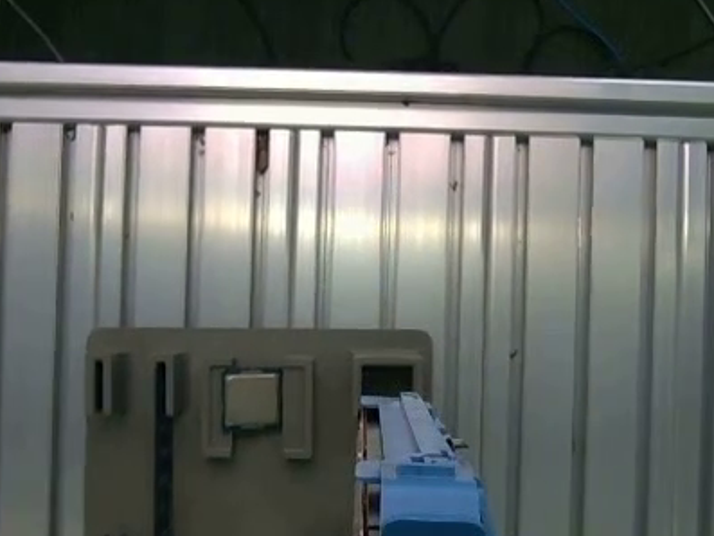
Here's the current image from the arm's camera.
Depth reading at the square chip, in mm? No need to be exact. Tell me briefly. The range from the camera to the square chip is 417 millimeters.
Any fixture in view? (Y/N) Y
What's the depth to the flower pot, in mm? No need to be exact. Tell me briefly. This image doesn't seem to have a flower pot in it.
